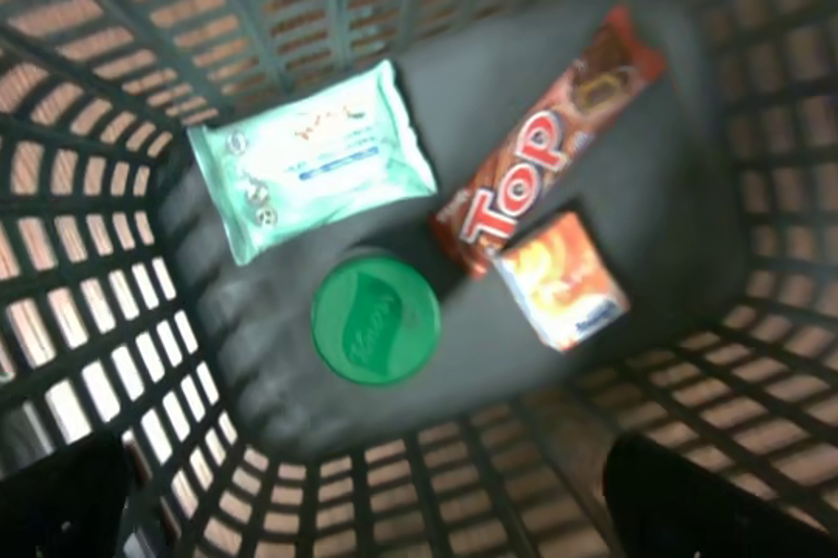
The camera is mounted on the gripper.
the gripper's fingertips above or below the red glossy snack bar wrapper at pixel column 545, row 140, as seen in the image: below
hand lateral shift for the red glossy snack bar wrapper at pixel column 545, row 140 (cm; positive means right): 11
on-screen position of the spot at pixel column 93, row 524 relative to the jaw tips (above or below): below
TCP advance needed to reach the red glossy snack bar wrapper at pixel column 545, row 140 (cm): 24
